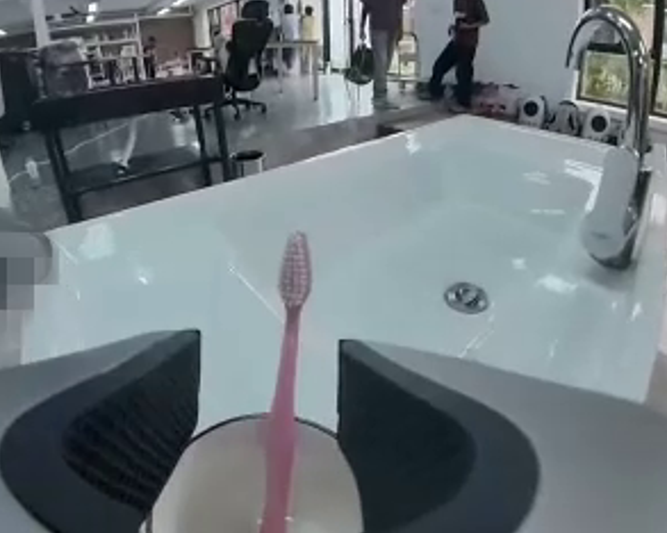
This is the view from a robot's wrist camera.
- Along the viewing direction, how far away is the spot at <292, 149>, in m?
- Approximately 2.55 m.
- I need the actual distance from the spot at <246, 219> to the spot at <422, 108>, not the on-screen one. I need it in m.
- 3.35 m or so.
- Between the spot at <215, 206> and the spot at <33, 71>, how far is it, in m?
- About 4.42 m, straight-line.
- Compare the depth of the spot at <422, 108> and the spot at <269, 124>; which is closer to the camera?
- The closer one is the spot at <269, 124>.
